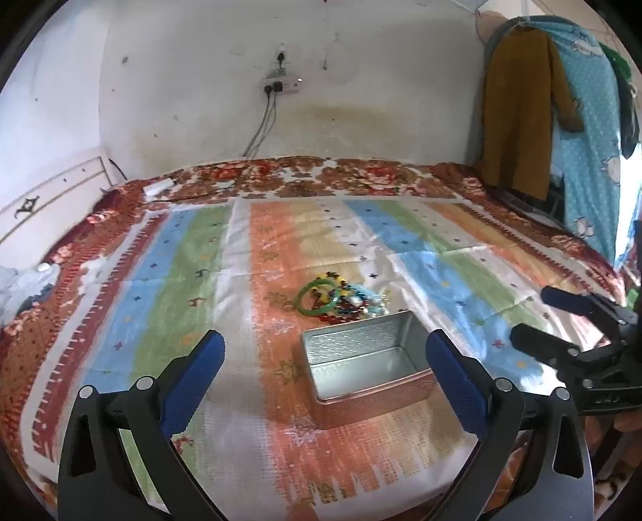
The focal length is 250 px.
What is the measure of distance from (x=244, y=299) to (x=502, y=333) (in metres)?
0.45

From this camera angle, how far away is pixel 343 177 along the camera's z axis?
1.03 meters

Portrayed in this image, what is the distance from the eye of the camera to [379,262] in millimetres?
508

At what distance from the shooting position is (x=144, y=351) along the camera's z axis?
274 mm

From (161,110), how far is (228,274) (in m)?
1.01

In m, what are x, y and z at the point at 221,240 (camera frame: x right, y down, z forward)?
(-0.246, -0.051, 0.572)

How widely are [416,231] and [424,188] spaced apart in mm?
497

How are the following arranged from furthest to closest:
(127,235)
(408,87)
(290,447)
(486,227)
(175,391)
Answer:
1. (408,87)
2. (486,227)
3. (127,235)
4. (290,447)
5. (175,391)

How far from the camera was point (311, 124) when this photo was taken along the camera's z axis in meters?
1.03

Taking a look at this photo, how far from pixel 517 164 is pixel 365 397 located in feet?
4.10

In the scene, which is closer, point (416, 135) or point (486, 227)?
point (486, 227)

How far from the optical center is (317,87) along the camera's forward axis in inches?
36.76

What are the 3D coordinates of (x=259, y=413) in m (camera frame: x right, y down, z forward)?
(-0.069, 0.167, 0.227)

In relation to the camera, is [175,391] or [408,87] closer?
[175,391]

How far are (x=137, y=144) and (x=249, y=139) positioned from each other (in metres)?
0.60

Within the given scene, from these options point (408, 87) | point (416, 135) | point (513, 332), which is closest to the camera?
point (513, 332)

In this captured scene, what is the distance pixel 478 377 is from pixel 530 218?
4.018 ft

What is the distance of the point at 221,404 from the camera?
0.23 metres

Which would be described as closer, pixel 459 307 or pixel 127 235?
pixel 459 307

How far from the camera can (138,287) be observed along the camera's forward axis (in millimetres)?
392

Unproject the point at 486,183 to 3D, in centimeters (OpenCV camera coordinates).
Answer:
(86.1, -40.5, 103.2)

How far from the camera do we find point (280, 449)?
0.628ft

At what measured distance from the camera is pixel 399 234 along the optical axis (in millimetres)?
639
